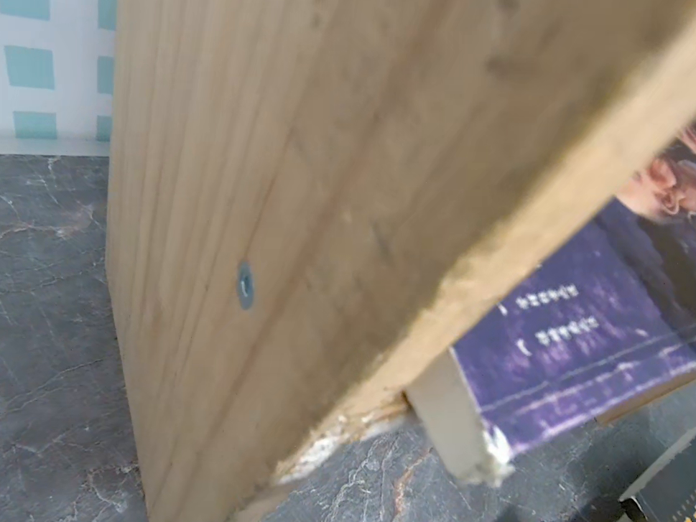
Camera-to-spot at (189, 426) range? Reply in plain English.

The camera sees the spot at (189, 426) at a depth of 6.0 in.

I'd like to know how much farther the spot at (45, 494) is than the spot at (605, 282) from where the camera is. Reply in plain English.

Subtracting the depth of the spot at (605, 282) from that of the spot at (45, 494) gives 4.6 in.

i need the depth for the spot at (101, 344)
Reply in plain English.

The camera is separated from the spot at (101, 344) by 11.4 in.

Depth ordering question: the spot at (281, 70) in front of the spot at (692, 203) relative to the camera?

yes

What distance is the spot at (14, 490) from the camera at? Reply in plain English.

In camera coordinates, the spot at (14, 490) has a depth of 8.9 in.

